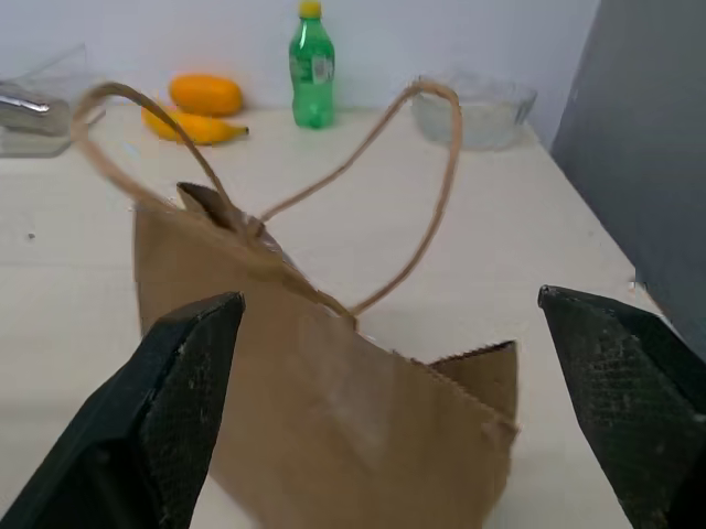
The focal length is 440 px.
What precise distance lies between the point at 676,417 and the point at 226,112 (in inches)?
26.83

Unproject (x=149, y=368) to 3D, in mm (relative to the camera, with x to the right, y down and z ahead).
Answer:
(-30, 16, 66)

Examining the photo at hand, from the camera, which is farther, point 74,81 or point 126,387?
point 74,81

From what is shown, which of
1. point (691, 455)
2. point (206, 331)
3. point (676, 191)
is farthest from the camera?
point (676, 191)

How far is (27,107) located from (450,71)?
0.59 m

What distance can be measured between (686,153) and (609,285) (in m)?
0.21

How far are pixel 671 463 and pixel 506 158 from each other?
59.1 centimetres

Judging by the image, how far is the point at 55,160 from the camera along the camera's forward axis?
1.781 ft

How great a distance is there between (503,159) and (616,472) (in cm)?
57.7

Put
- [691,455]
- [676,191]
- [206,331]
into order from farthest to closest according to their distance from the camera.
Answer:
[676,191]
[206,331]
[691,455]

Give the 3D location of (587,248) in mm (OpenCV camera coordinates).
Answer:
(248, -15, 441)

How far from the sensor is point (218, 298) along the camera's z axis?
0.10m

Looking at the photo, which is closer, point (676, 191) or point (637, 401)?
point (637, 401)

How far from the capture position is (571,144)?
685 mm

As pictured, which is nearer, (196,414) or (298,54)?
(196,414)

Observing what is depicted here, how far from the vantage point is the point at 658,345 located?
0.225 ft

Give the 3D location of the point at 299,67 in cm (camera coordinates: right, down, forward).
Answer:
(-6.2, -26.7, 59.2)

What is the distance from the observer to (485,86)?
68.1 centimetres

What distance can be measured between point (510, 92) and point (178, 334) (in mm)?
736

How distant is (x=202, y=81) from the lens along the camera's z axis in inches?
25.36

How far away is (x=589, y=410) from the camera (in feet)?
0.27

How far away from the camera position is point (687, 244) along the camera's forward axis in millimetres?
472

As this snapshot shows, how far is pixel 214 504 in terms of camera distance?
0.715 ft
